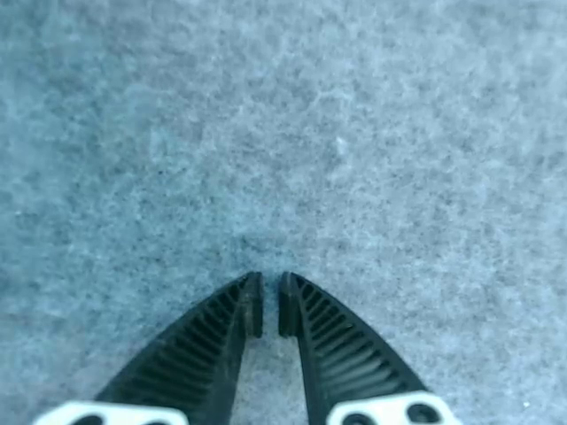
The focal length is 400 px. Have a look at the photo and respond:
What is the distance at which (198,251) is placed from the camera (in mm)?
117

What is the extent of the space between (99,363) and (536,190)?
144 mm

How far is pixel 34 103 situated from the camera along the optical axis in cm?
10.7

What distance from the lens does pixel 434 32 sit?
0.389 ft

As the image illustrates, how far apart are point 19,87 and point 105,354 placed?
7.8 cm

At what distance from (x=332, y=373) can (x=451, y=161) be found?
0.244ft

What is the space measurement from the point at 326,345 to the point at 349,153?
0.182 feet

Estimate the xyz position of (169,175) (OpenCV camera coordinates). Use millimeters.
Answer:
(-35, -10, 113)

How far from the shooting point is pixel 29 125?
0.108 m

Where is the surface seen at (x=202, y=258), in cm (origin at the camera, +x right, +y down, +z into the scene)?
(-2.7, 1.4, 11.7)

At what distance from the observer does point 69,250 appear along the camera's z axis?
4.43 inches

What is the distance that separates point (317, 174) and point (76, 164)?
0.220 feet

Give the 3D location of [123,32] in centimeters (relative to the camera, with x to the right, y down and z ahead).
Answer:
(-4.5, -4.8, 10.7)

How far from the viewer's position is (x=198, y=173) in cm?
11.4

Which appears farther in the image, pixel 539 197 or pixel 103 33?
pixel 539 197

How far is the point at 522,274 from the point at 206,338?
0.102 meters

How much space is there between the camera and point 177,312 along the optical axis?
118 mm

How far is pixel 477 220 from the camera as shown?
12.7 cm

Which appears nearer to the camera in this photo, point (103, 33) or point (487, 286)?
point (103, 33)

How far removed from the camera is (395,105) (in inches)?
4.68
